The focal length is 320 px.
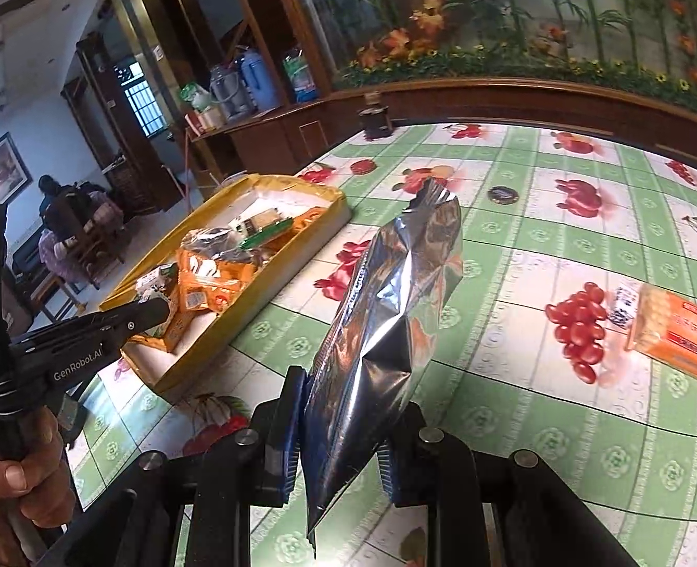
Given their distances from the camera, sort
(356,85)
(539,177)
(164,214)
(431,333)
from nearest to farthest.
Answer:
(431,333) < (539,177) < (356,85) < (164,214)

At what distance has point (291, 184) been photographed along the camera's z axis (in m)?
0.414

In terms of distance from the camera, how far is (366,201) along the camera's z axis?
1.329ft

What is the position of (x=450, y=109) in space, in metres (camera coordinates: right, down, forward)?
(0.402, -0.675, 1.076)

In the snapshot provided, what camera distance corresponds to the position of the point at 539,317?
0.210 m

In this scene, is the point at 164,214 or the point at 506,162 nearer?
the point at 506,162

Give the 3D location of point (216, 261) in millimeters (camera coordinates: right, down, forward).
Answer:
(-130, -22, 297)

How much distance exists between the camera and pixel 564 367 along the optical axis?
0.576ft

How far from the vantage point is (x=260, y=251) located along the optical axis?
343 millimetres

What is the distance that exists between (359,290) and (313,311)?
19.3 centimetres

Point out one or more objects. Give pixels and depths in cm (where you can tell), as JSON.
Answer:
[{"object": "silver foil packet", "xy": [389, 320], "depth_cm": 7.9}, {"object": "orange biscuit pack", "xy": [681, 341]}]

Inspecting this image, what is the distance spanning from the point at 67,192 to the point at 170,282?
304.4 centimetres

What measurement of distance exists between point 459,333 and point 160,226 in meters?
3.442

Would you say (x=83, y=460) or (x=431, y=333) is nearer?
(x=431, y=333)

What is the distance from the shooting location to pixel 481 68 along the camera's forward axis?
3.091 feet

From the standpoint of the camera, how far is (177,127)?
1.889 m

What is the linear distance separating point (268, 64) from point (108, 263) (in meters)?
2.647

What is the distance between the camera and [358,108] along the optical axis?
1276 millimetres
